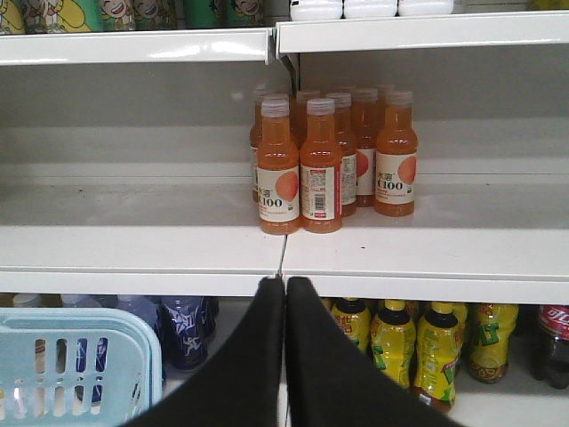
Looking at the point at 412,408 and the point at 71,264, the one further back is the point at 71,264.
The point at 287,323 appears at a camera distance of 0.10 meters.
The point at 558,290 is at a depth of 0.53 meters.
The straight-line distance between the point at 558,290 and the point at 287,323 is 0.55 meters.
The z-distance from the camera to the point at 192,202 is 0.81 meters.
